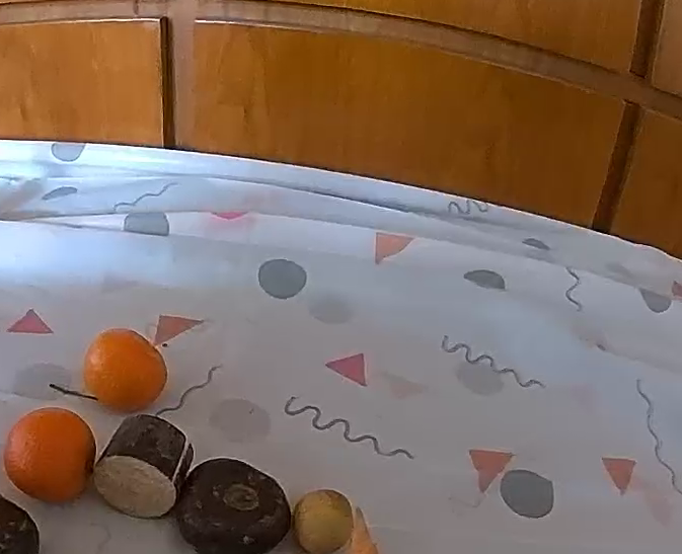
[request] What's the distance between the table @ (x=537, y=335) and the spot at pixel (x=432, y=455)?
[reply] ~13.1 cm
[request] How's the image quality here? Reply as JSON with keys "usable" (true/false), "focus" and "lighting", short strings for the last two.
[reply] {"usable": true, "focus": "slightly soft but objects are clear", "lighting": "adequate, with a brighter patch at the left"}
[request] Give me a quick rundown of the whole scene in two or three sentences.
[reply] A white covering printed with triangles, dots and squiggles is spread over a surface in front of brown wooden panels. Several produce-like items are grouped at the lower left: two round orange fruits, some dark-skinned pieces including one with a pale cut face, and a small yellowish round one. An orange tip also pokes in at the bottom edge.
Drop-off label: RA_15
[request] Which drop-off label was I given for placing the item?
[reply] The drop-off label is RA_15.
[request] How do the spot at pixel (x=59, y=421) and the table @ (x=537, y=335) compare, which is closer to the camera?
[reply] The spot at pixel (x=59, y=421)
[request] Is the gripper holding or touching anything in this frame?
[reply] No gripper is visible in the frame, so nothing can be seen being held or touched.
